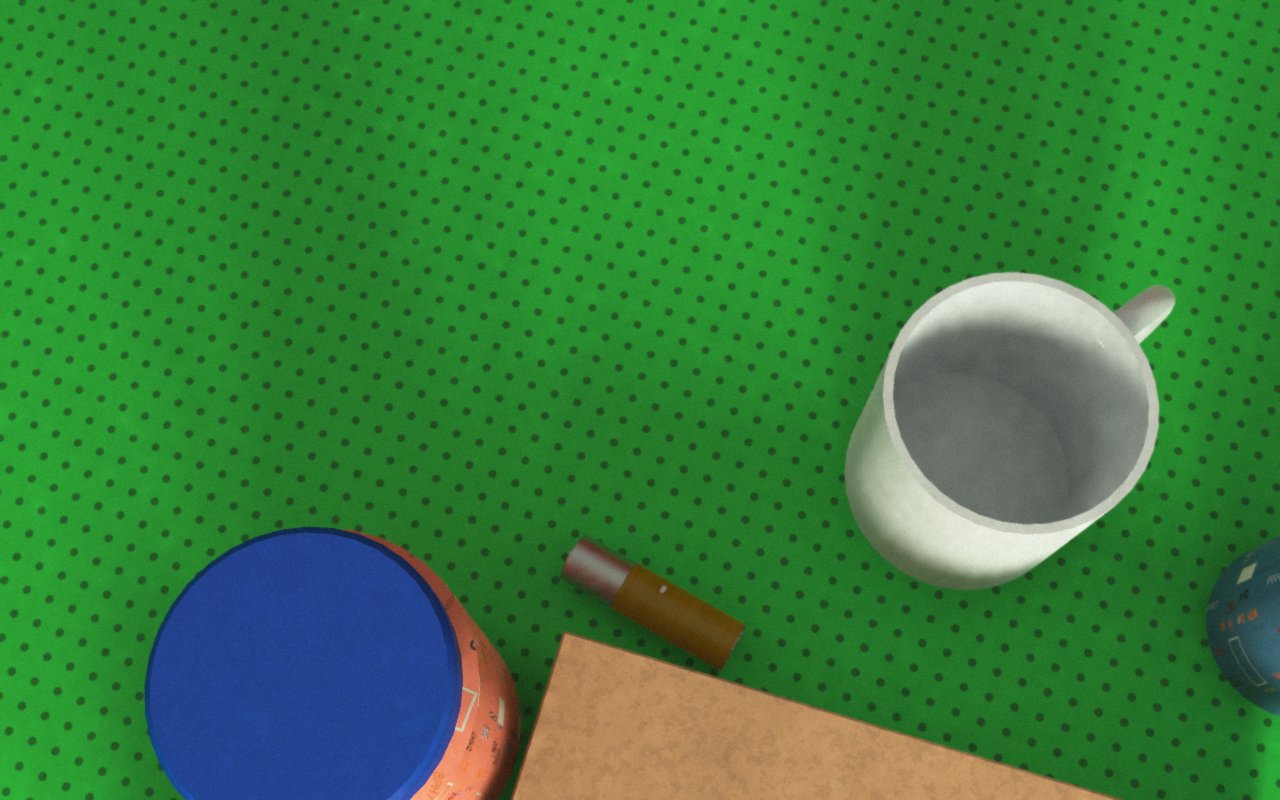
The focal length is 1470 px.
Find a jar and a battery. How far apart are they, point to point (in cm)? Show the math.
Jar: pixel (327, 678), depth ≈ 36.6 cm
Battery: pixel (652, 601), depth ≈ 50.4 cm
Difference in the image plane ≈ 8.2 cm
Depth difference = 50.4 - 36.6 = 13.8 cm
Straight-line distance = √(difference in the image plane² + depth difference²) = √(8.2² + 13.8²) = 16.1 cm
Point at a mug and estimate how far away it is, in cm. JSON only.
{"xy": [1003, 427], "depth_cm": 53.6}
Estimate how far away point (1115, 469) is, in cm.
46.7
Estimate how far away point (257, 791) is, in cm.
35.8
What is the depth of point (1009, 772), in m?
0.438
